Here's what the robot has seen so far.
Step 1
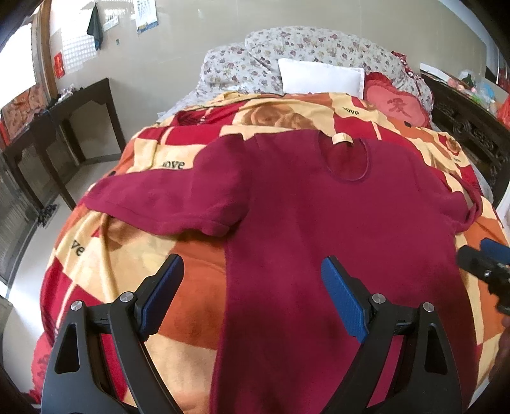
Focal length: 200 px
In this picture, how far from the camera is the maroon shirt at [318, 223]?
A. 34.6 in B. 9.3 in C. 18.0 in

B

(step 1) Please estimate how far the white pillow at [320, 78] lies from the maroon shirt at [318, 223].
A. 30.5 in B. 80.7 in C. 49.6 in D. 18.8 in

A

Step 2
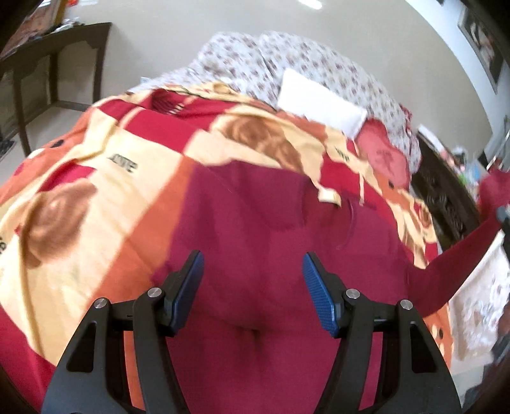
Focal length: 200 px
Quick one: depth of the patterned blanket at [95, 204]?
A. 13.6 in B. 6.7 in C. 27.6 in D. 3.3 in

B

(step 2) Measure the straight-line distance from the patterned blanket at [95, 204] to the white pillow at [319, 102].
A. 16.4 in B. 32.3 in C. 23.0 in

B

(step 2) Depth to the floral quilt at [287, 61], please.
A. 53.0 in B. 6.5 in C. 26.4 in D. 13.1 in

C

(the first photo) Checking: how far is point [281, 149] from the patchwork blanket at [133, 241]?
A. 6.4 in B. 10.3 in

B

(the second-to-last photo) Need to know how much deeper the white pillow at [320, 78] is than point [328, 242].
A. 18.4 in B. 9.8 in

A

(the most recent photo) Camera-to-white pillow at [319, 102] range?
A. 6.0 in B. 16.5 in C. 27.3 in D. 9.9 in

C

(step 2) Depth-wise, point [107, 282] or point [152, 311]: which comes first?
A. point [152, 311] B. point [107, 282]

A

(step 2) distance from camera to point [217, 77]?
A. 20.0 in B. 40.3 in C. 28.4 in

C

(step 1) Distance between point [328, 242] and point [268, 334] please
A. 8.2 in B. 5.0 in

B

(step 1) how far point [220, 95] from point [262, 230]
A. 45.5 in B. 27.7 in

B

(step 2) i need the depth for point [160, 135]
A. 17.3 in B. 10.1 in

B

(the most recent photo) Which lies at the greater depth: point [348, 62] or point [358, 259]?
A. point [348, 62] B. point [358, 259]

A

